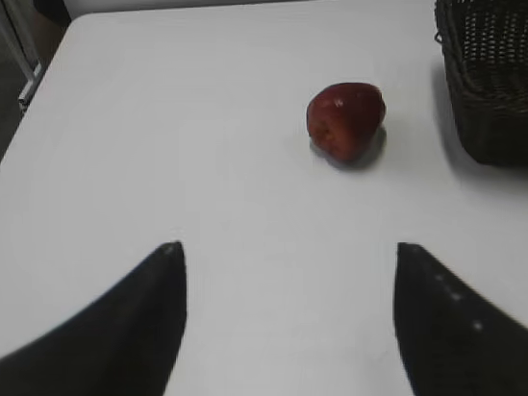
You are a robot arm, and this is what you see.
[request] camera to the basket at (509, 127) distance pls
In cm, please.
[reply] around 40.5 cm
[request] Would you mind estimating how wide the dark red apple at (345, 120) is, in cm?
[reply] around 6.7 cm
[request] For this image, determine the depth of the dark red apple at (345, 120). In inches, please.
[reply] around 16.8 in
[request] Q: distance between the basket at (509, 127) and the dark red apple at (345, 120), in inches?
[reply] around 5.4 in
